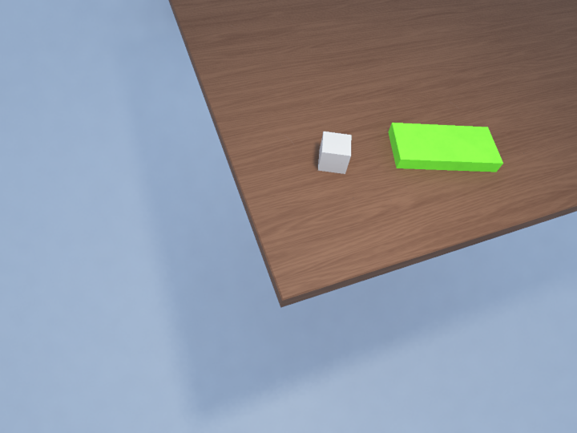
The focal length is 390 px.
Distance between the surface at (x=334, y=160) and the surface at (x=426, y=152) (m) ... 0.159 m
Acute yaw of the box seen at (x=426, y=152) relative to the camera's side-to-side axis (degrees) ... 1°
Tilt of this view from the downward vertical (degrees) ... 34°
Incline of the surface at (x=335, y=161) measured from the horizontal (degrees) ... 90°
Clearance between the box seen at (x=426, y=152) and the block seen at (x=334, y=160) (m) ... 0.082 m
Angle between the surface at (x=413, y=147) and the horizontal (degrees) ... 0°
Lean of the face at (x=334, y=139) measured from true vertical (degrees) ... 90°
